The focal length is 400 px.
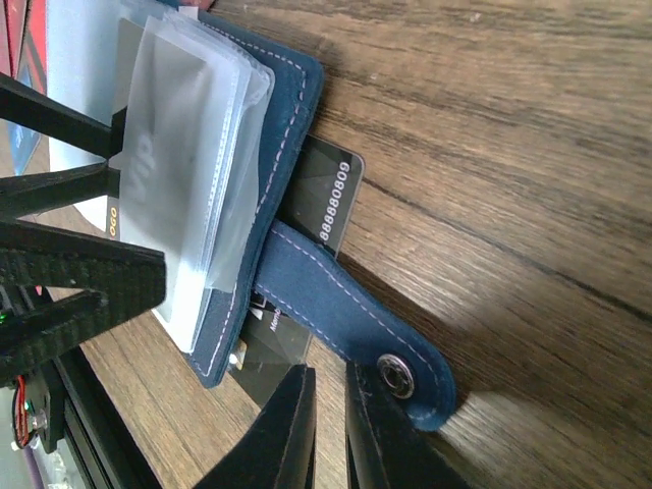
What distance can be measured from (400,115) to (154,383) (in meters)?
0.165

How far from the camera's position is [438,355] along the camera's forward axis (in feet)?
0.263

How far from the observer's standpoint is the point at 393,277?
0.290 ft

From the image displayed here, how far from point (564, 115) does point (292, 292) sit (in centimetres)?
6.9

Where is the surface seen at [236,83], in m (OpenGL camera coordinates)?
(-0.020, 0.036, -0.089)

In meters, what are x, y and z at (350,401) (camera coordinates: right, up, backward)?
(0.005, -0.032, -0.080)

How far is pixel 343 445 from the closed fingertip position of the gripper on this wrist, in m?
0.021

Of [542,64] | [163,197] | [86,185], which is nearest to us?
[542,64]

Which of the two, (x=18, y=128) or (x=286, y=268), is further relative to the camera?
(x=18, y=128)

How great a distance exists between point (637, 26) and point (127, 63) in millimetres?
125

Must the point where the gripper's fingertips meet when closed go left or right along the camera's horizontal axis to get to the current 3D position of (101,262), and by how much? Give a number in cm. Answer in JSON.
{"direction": "left", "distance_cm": 5.3}

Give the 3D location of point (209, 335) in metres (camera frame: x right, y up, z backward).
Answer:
(-0.036, -0.028, -0.124)

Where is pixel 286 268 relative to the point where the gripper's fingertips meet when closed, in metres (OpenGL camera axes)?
(-0.011, 0.028, -0.007)

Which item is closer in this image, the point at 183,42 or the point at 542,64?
the point at 542,64

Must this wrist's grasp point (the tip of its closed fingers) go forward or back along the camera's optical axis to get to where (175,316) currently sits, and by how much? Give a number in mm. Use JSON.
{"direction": "forward", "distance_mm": 34}

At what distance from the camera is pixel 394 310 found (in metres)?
0.089

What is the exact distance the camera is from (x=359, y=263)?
0.309 feet

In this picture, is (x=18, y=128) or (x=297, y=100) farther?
(x=18, y=128)

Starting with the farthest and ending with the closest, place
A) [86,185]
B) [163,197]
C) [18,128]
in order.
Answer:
[18,128] → [86,185] → [163,197]

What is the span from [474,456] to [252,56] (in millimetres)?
101

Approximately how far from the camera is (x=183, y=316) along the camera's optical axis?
0.127 m

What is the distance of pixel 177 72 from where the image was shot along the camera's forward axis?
0.343ft

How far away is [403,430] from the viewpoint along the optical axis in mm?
62

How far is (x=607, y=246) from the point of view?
0.061m

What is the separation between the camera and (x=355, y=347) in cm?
9.1

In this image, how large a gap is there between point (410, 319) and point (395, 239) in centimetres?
1.8

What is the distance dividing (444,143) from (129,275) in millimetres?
79
